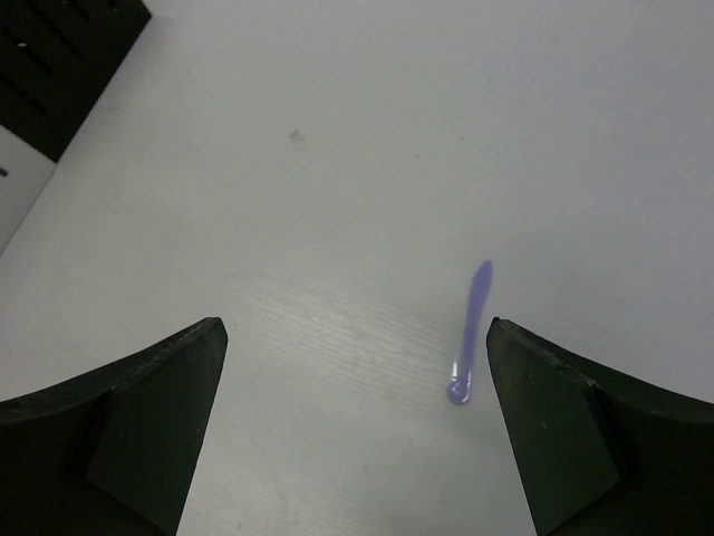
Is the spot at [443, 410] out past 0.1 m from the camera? Yes.
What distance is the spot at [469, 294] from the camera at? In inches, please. ~12.5 in.
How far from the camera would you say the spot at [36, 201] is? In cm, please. ~40.2 cm.
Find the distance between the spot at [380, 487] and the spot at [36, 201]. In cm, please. ~39.0 cm.
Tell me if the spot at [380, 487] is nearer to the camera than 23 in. Yes.
